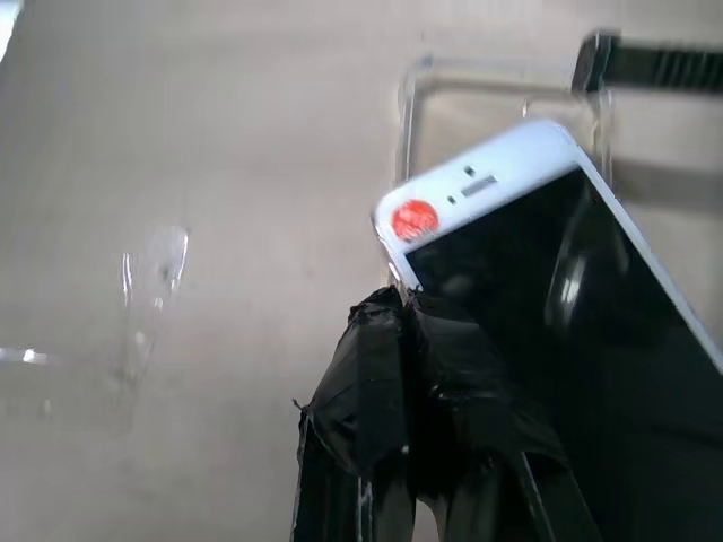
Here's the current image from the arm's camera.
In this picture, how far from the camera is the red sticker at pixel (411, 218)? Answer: 0.112 m
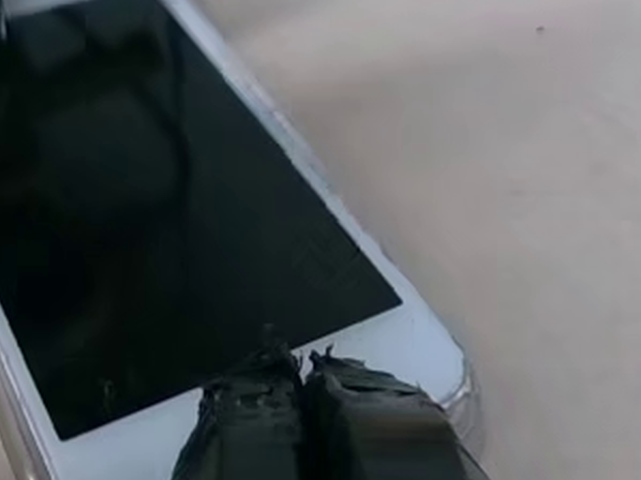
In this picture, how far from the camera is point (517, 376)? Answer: 0.110 m
